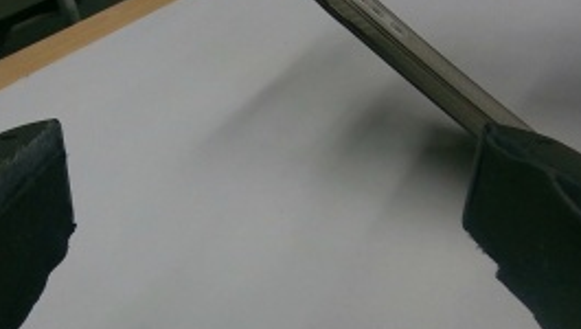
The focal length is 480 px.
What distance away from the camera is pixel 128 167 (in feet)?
0.955

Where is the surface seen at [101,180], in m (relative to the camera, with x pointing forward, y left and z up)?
(0.282, 0.116, -0.010)

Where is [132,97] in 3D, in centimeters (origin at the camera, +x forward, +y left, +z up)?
(35.4, 12.1, 5.1)

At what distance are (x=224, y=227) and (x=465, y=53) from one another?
0.820ft

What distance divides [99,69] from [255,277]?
0.839 feet

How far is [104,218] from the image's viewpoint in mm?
258

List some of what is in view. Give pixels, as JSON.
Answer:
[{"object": "phone case", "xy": [417, 64]}]

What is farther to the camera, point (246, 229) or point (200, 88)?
point (200, 88)

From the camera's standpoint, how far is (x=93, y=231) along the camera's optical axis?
0.822 feet

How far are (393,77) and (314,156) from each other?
0.110 metres

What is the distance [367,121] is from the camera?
32.2 cm

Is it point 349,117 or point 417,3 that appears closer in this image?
point 349,117

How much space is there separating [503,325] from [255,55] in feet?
0.898

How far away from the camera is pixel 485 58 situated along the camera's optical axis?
382 millimetres

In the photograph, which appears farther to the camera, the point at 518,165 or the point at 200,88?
the point at 200,88

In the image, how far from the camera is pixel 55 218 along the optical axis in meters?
0.087

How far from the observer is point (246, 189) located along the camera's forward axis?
27.5 cm

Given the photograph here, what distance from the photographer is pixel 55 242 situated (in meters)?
0.087
